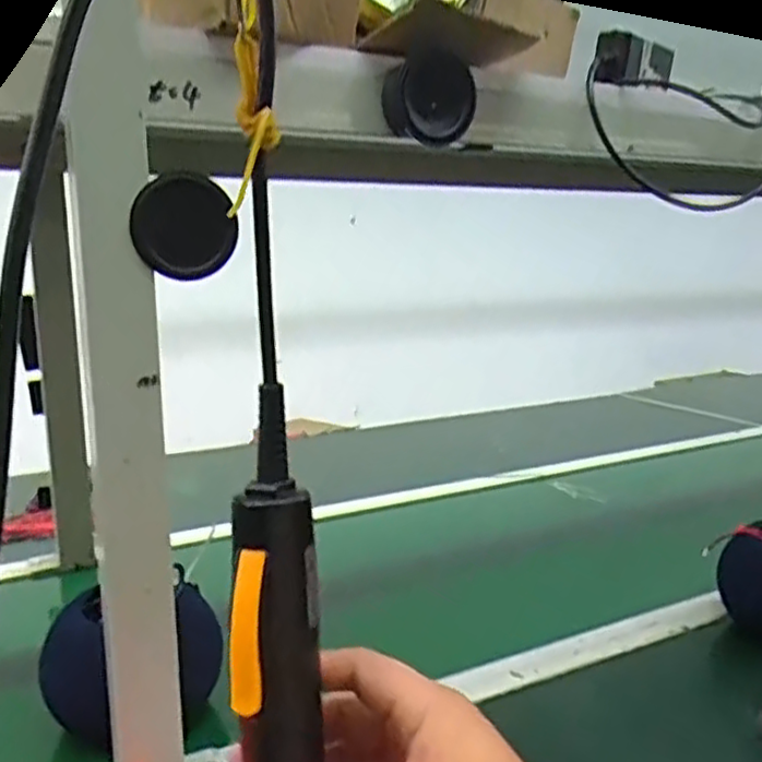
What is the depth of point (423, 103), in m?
0.53
